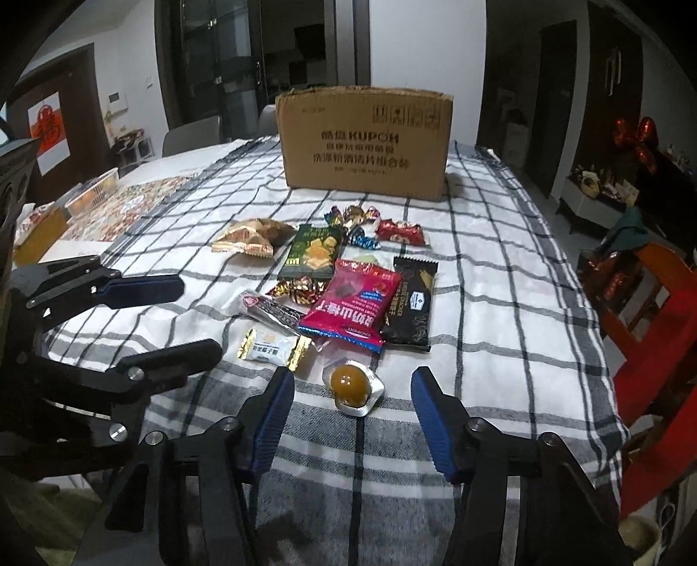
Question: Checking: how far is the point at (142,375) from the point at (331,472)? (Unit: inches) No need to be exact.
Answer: ~4in.

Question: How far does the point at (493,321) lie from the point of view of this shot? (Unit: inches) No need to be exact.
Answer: ~8in.

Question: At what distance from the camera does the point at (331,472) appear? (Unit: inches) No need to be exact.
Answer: ~5in.

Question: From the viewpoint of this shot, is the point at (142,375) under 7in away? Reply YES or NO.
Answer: YES.

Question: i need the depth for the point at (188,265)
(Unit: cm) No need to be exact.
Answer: ~27cm.

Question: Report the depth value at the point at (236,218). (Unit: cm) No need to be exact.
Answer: ~34cm.

